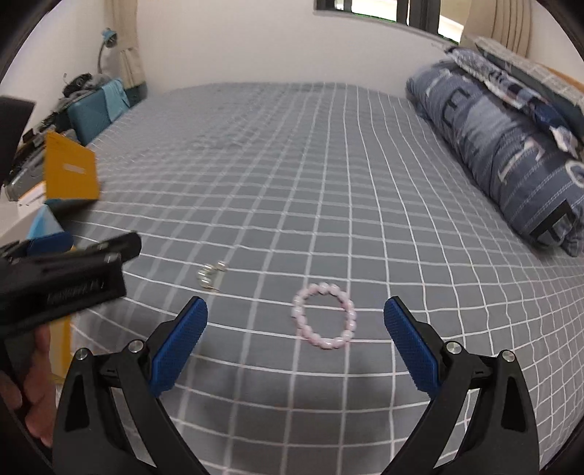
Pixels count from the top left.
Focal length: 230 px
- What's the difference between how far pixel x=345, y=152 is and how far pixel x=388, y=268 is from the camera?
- Just about 25.0 centimeters.
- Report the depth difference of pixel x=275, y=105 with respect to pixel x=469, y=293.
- That's about 50.4 centimeters.
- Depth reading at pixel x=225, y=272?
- I'd estimate 25.9 centimeters.
